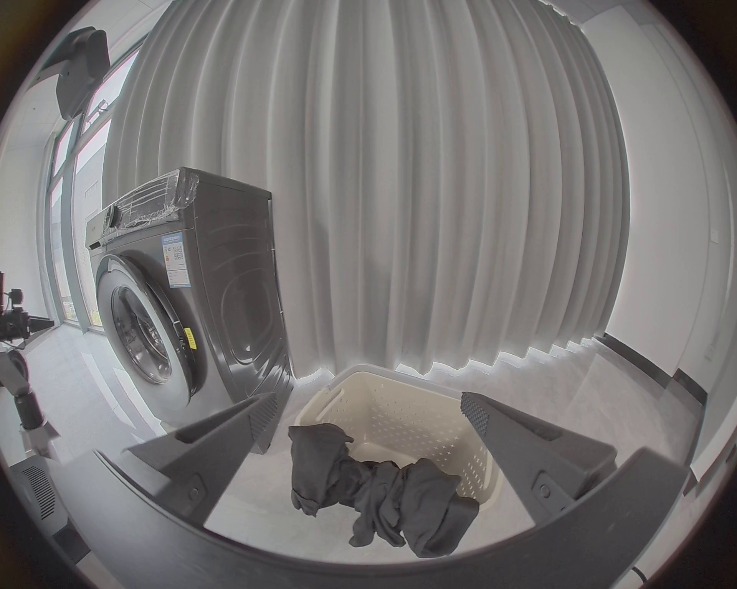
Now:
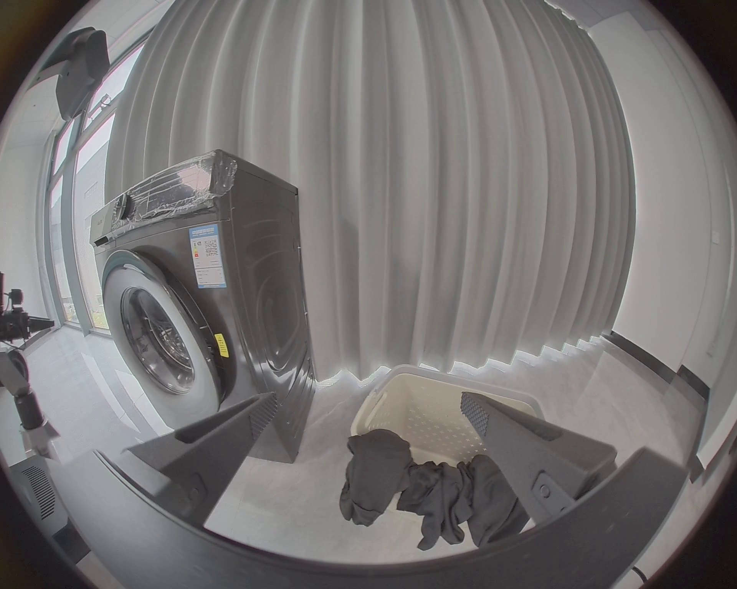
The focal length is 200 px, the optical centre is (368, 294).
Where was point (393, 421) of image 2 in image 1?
[356, 418]
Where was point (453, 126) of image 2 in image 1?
[426, 125]
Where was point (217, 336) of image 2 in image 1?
[186, 330]
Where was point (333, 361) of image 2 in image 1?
[311, 359]
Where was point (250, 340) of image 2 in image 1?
[214, 333]
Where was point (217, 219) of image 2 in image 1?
[182, 228]
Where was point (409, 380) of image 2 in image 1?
[367, 378]
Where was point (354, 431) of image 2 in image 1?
[297, 422]
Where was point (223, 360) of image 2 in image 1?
[192, 352]
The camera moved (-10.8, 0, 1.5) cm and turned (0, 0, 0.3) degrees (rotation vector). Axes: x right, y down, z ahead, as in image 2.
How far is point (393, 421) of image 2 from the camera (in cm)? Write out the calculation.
Match in image 1: (356, 418)
Lens distortion: too large to triangulate
Depth by eye ≈ 51.2 cm
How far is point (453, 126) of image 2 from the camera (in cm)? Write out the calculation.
Match in image 1: (426, 125)
Lens distortion: too large to triangulate
Depth by eye ≈ 59.8 cm
